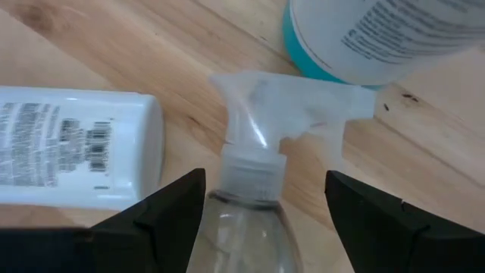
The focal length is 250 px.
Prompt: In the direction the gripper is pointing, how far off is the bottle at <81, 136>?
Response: Approx. 2.1 cm.

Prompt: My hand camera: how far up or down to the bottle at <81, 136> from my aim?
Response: 1.2 cm up.

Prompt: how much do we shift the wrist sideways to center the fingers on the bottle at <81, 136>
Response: 9.3 cm to the left.

